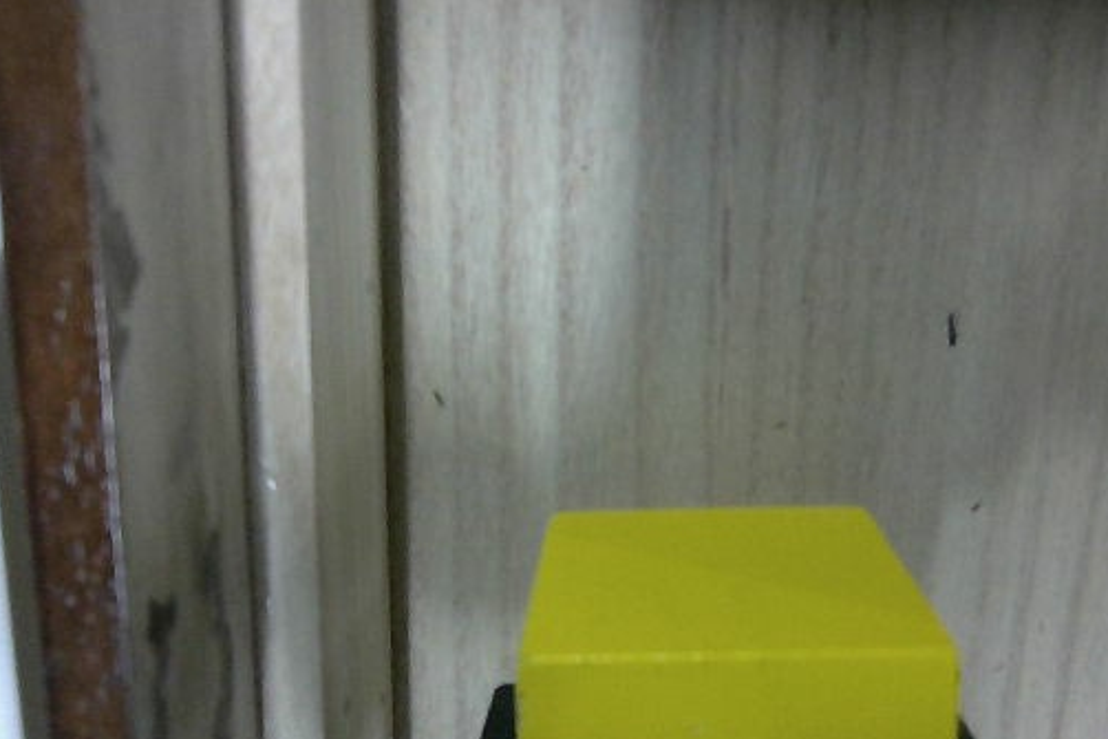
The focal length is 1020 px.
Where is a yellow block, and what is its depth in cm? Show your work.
Location: (740, 676)
Edge pixels: (519, 701), (956, 701)
Size in the image = 956 - 519 = 437 px
True size ≈ 5.0 cm
Depth = focal length · true size / size in the image = 1020 · 5.0 / 437 = 11.7 cm
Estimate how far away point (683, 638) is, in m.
0.12
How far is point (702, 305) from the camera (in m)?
0.17
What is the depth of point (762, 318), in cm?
17.1
